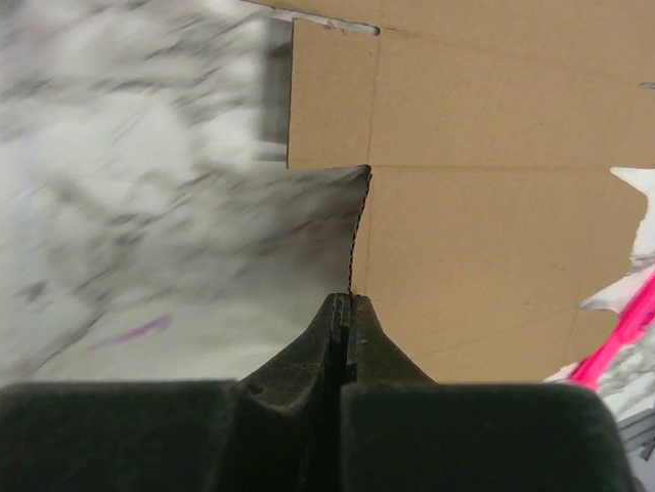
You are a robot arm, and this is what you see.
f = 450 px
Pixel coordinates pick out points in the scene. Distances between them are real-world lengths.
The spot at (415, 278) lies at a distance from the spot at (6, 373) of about 0.158 m.
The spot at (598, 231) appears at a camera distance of 0.270 m.
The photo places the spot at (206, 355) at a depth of 0.181 m.
